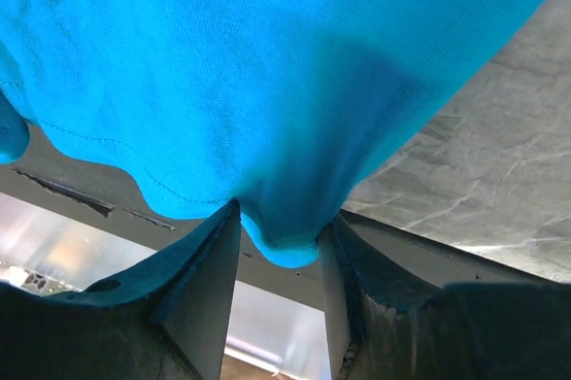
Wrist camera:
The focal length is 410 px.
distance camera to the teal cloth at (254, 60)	9.4 centimeters
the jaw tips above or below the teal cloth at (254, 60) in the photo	below
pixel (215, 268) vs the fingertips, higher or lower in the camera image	lower
